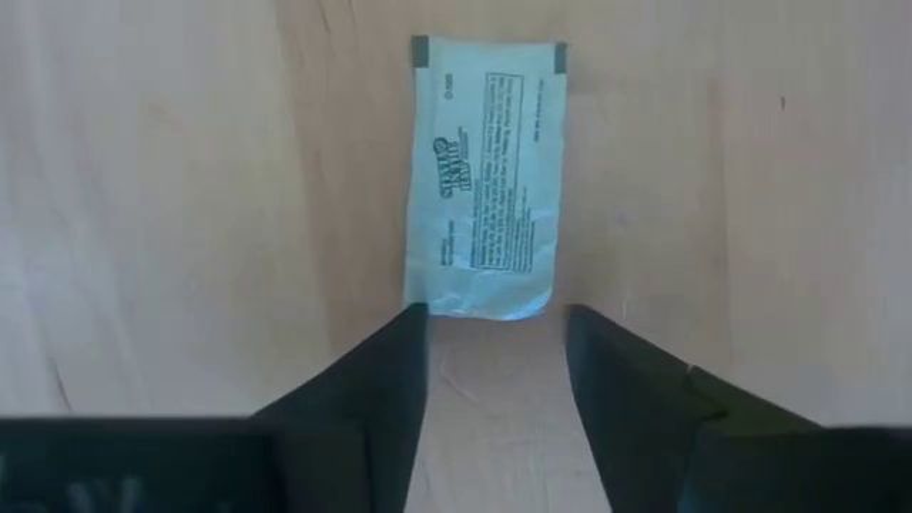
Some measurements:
Input: To grasp the pale Stevia packet, what opening width is needed? Round it.
Output: 3 centimetres
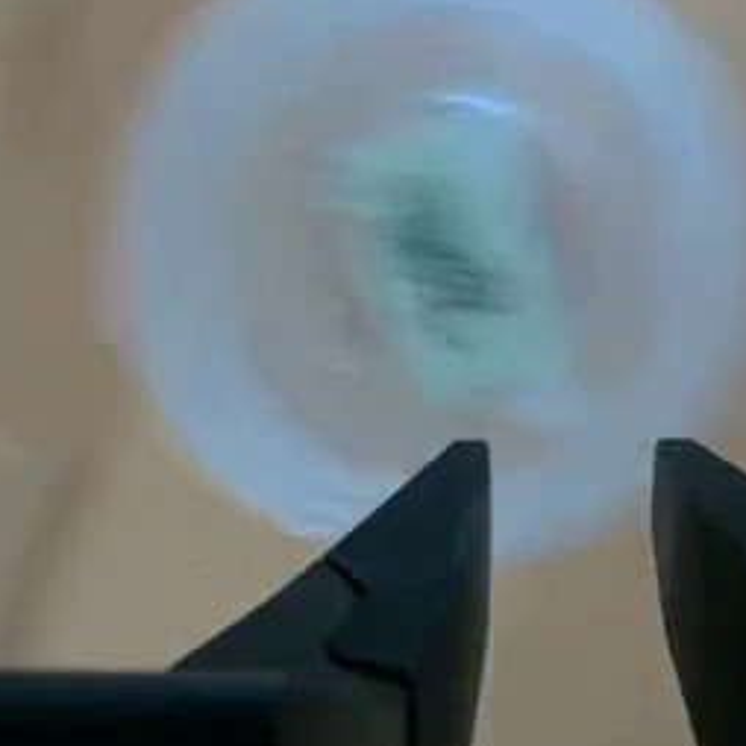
Input: To grasp the pale green packet at (442, 236), what opening width is needed? Round it.
Output: 4 centimetres
